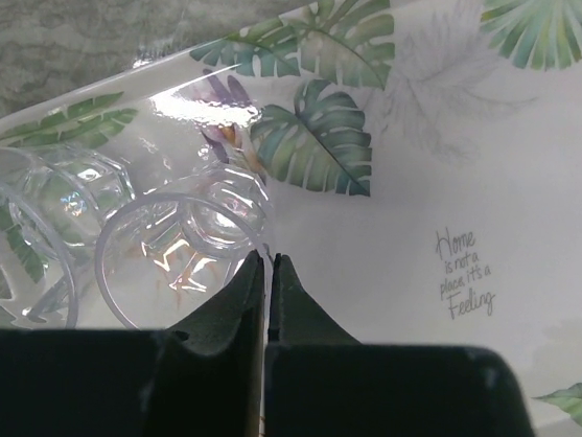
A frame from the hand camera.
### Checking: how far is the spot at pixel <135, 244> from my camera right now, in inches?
Roughly 8.7 inches.

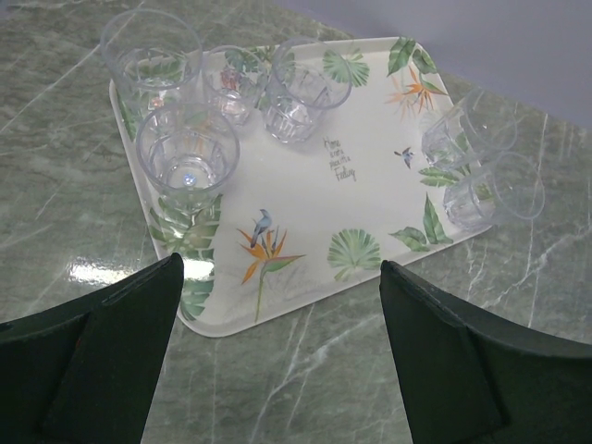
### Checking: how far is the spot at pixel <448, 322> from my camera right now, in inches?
Roughly 3.3 inches.

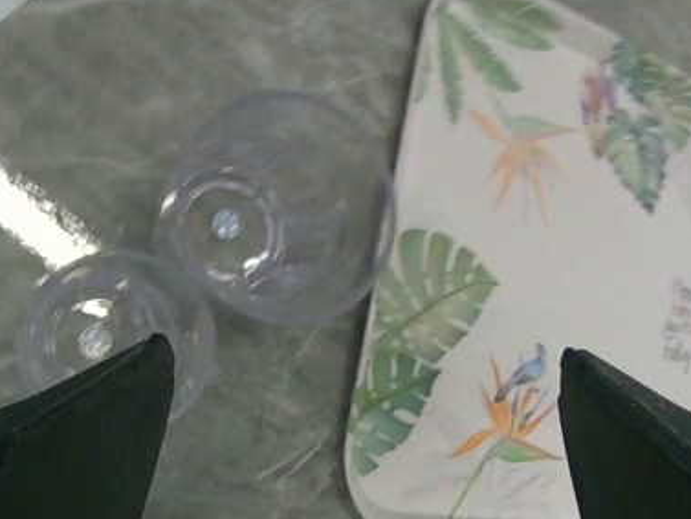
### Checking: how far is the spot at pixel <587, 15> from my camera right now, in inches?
Roughly 17.7 inches.

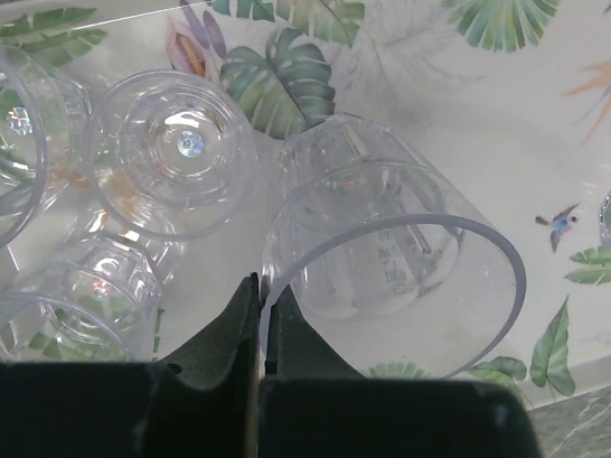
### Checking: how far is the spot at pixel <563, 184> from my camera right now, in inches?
Roughly 11.0 inches.

